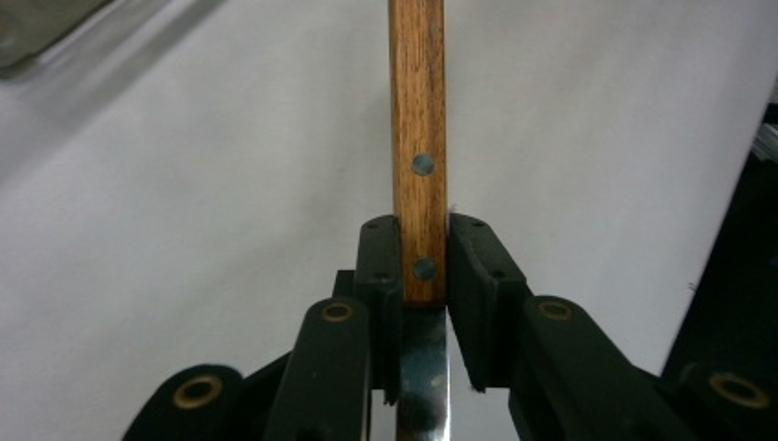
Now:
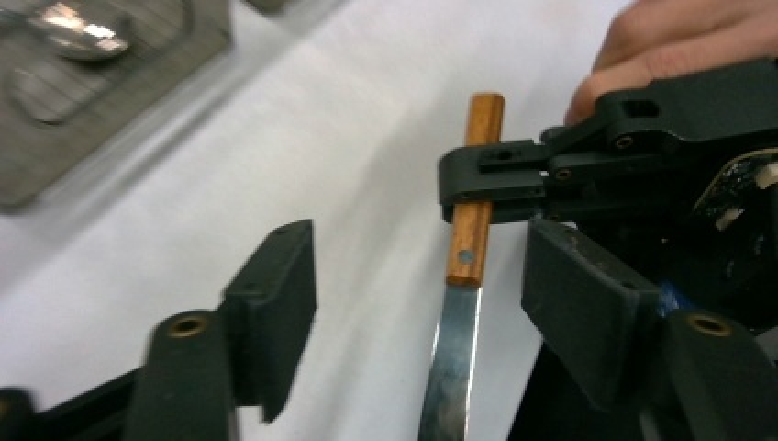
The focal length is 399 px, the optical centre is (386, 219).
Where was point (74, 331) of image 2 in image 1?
[93, 242]
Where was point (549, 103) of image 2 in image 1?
out of view
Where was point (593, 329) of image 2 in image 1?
on the gripper
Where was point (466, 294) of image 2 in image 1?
moved
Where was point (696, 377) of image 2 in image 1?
on the gripper
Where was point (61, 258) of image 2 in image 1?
[72, 144]
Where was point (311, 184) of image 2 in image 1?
hidden
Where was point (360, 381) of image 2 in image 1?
hidden
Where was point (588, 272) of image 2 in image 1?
on the gripper
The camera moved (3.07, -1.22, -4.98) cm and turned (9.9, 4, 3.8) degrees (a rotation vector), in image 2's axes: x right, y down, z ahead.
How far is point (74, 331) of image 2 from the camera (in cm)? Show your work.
Match in image 1: (93, 242)
Lens distortion: small
With the camera's turn undone = (93, 242) rotated by (-9.9, -4, -3.8) degrees = (42, 338)
Disparity in x = 42 - 74 = -32 px
Pixels from centre = 42 - 386 = -344 px
Depth = (focal length * move right - pixels from centre * move ahead) / disparity = (399 * 3.07 - (-344) * (-4.98)) / (-32) = (1224.93 - 1713.12) / (-32) = -488.19 / (-32) = 15.3 cm
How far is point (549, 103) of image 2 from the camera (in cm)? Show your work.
Match in image 1: out of view, so can't triangulate
Depth by eye ≈ 28.9 cm
